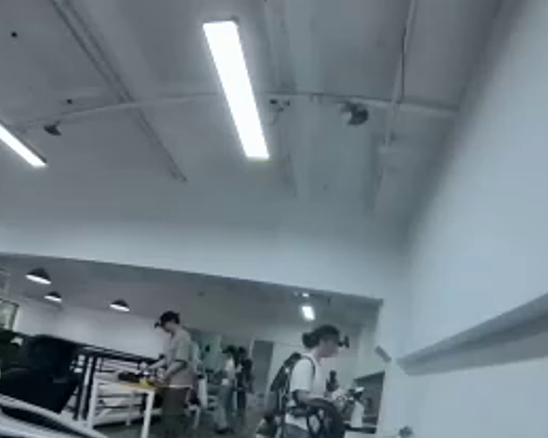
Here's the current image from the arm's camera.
[INFO] the surface at column 316, row 202 ↔ the surface at column 403, row 149 distance: 4 feet
[INFO] depth reading for the surface at column 265, row 83: 9 feet
[INFO] the surface at column 161, row 221 observed depth: 12 feet
[INFO] estimated depth of the surface at column 403, row 149: 9 feet
[INFO] the surface at column 436, row 390 camera distance: 6 feet
[INFO] direct distance the surface at column 263, row 219–the surface at column 161, row 221: 4 feet
[INFO] the surface at column 263, row 219 observed depth: 12 feet
